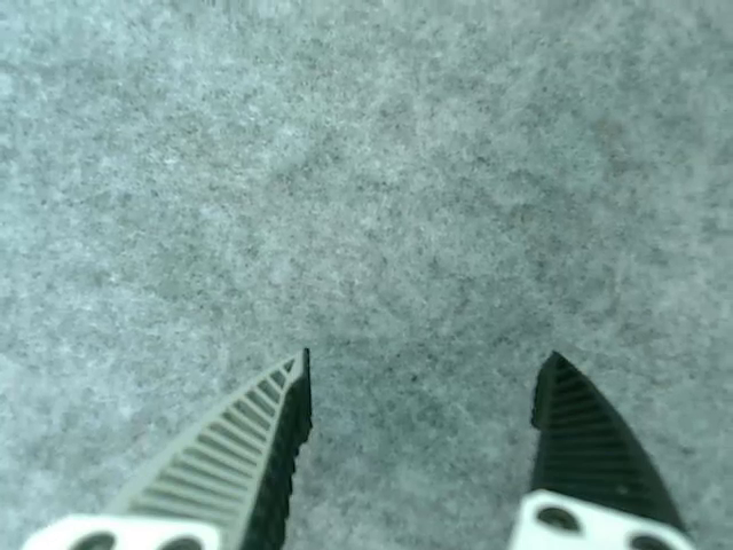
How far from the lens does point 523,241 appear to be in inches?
5.60

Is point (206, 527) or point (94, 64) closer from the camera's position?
point (206, 527)

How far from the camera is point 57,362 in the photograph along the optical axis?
0.13 m

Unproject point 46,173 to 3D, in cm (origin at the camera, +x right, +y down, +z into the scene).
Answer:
(-7.9, -2.5, 12.9)

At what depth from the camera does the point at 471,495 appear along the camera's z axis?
0.465 ft

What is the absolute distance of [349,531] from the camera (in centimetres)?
13.8

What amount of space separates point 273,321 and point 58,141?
69mm

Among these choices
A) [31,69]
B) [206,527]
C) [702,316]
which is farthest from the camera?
[702,316]

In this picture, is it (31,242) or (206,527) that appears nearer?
(206,527)

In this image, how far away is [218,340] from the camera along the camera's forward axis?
0.13 meters

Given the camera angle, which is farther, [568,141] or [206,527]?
[568,141]

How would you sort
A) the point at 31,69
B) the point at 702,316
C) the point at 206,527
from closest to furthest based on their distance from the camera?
1. the point at 206,527
2. the point at 31,69
3. the point at 702,316

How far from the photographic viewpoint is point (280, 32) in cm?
13.5

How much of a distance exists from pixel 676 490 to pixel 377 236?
11.3 centimetres

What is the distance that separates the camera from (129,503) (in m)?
0.08

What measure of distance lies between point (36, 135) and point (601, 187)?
0.15 metres

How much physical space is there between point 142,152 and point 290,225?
4.1 cm

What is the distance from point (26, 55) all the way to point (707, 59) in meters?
0.18

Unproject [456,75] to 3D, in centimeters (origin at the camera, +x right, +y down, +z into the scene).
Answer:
(2.5, -5.4, 14.0)

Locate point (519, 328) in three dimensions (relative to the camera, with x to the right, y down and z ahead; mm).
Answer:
(43, 14, 142)

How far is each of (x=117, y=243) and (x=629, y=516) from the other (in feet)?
0.40

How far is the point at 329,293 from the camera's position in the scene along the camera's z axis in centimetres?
13.7

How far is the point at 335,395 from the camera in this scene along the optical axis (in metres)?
0.14
